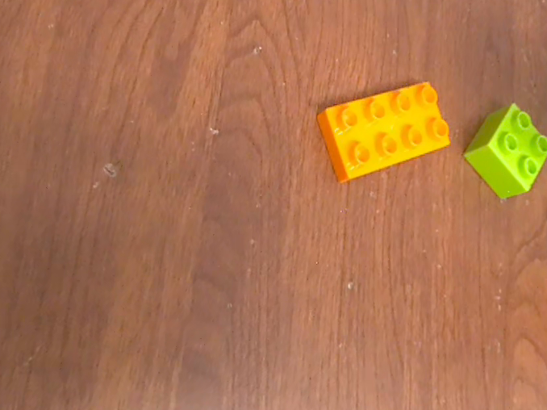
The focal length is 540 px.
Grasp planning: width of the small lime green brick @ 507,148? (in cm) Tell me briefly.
Roughly 4.2 centimetres.
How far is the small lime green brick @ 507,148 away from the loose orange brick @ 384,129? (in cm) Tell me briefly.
approx 6.6 centimetres
